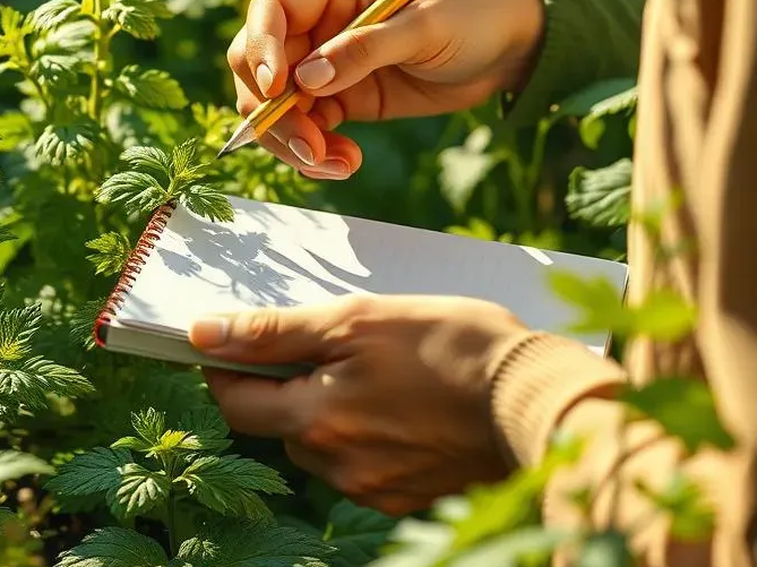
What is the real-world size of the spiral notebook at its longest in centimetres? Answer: 18.9
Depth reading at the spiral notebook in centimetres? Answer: 86.9
